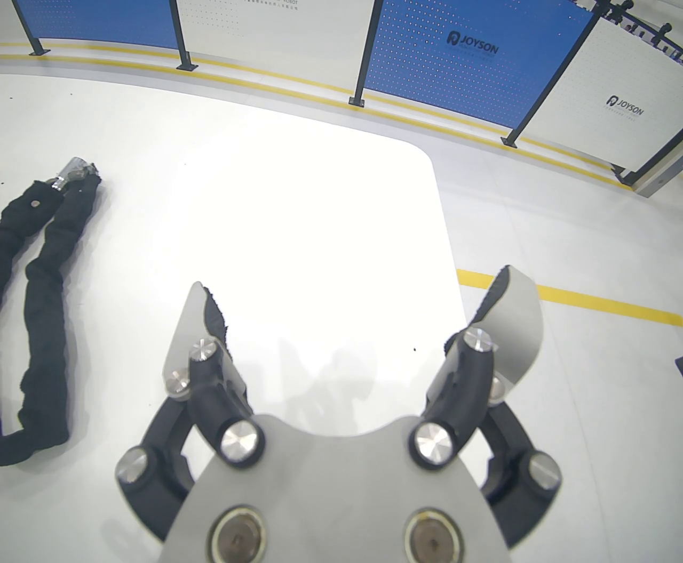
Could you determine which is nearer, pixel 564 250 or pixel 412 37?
pixel 564 250

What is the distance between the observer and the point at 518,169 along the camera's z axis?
2002 millimetres

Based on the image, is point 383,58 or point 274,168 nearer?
point 274,168

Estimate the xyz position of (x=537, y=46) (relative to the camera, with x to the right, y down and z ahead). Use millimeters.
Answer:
(1401, -1597, 1659)

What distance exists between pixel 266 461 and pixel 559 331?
1.69 metres

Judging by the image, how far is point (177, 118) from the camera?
35.0 centimetres

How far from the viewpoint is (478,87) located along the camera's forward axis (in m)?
1.97

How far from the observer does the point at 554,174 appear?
2.08 m

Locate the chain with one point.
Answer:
[43,299]

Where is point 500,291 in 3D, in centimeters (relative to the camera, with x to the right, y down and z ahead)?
(5.9, 0.8, 9.2)

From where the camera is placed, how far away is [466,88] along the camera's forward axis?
1984 millimetres

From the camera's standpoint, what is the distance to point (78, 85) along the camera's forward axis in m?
0.36

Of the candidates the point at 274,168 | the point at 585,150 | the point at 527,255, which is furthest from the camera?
the point at 585,150

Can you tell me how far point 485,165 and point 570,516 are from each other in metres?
2.07

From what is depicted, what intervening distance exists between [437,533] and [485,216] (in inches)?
72.61

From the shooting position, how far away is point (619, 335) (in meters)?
1.30

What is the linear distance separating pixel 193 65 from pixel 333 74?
1.17 m

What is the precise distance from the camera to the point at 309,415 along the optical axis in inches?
7.24
